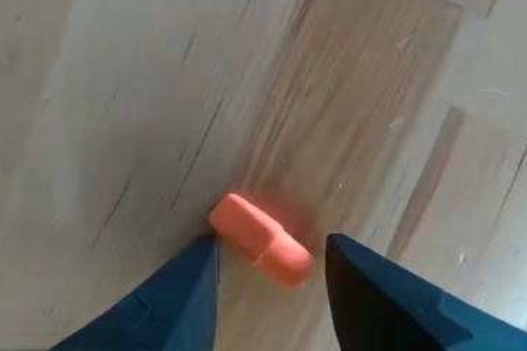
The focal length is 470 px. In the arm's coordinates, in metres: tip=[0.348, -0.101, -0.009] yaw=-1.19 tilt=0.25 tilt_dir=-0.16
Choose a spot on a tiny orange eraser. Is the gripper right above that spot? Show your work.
Tiny orange eraser: pixel (244, 224)
Spot straight below the gripper: (277, 252)
Gap right in the picture ~ -0.009 m
Gap up in the picture ~ 0.008 m
Picture right, in the arm's axes = (cos(yaw), sin(yaw)) = (cos(-1.19), sin(-1.19)) = (0.372, -0.928)
Picture up, in the arm's axes = (-sin(yaw), cos(yaw)) = (0.928, 0.372)
Move = gap right * picture right + gap up * picture up = -0.009 * (0.372, -0.928) + 0.008 * (0.928, 0.372) = (0.004, 0.011) m
Target = tip + move = (0.348, -0.101) + (0.004, 0.011) = (0.352, -0.090) m
Length of the move = sqrt(0.004**2 + 0.011**2) = 0.012 m
Lined up (within 0.02 m)? 0.012 < 0.02, so yes
